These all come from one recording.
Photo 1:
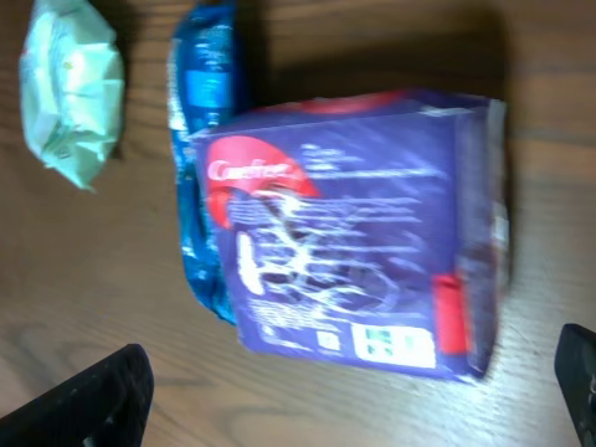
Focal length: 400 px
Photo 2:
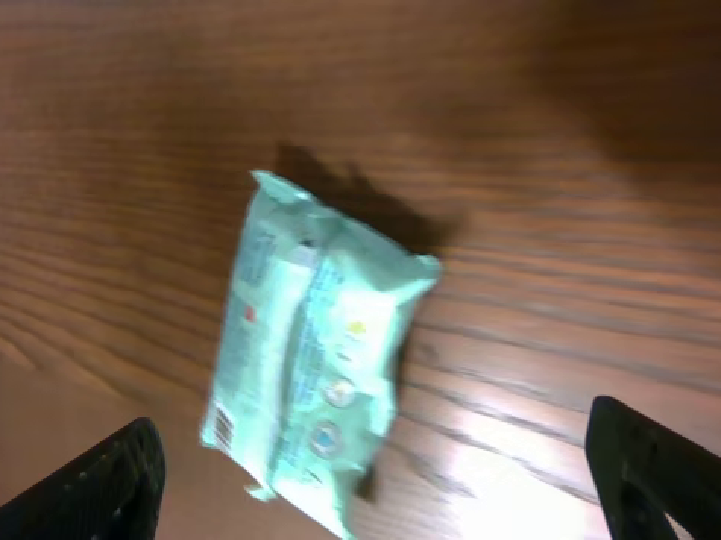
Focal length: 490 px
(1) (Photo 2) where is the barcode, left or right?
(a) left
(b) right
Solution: a
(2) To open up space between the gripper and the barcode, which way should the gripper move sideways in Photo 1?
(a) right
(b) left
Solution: b
